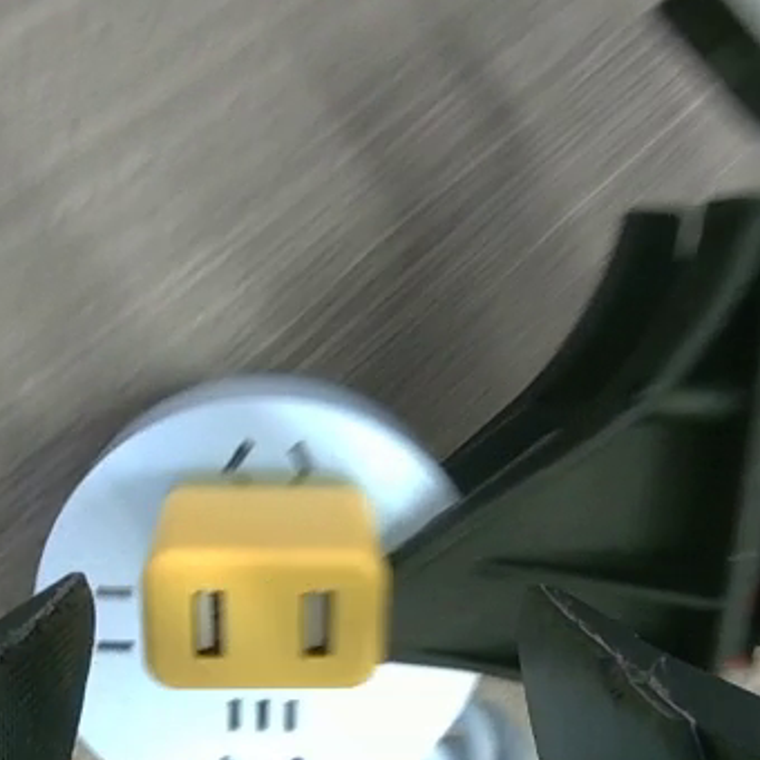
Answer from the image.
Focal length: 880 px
Grasp planning: width of the yellow plug block near [264, 575]? 0.043 meters
